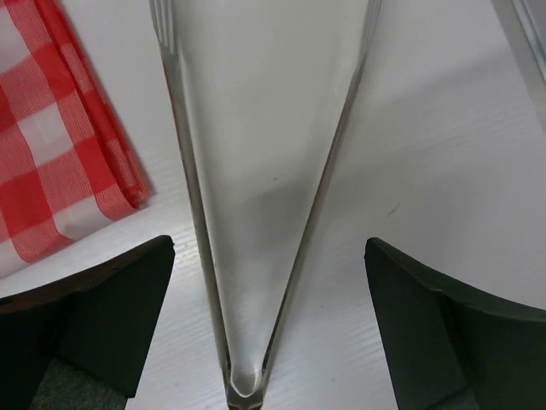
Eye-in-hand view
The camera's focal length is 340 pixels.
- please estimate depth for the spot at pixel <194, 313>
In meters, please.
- Approx. 0.211 meters
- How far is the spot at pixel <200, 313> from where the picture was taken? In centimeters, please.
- Approx. 21.1 centimeters
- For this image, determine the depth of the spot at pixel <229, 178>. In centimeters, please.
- Approx. 21.2 centimeters
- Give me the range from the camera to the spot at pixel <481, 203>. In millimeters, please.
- Approx. 214 millimeters
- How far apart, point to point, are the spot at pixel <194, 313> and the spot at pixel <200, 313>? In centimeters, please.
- Approx. 0.4 centimeters
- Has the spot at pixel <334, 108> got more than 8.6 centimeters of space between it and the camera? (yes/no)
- Yes
